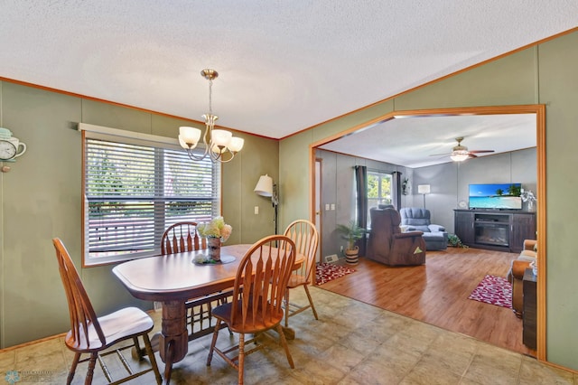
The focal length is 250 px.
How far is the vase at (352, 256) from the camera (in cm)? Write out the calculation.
Edge pixels: (351, 247), (351, 264)
Actual span ≈ 35.6 cm
Span in the image = 264 - 247 = 17 px
Distance = focal length × actual span / span in the image = 250 × 35.6 / 17 = 523.5 cm
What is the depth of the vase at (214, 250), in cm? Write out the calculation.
Edge pixels: (214, 236), (214, 261)
Actual span ≈ 21.4 cm
Span in the image = 261 - 236 = 25 px
Distance = focal length × actual span / span in the image = 250 × 21.4 / 25 = 214.0 cm
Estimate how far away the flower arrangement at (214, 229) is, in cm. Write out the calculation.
Edge pixels: (197, 229), (232, 229)
Actual span ≈ 30.2 cm
Span in the image = 232 - 197 = 35 px
Distance = focal length × actual span / span in the image = 250 × 30.2 / 35 = 215.7 cm
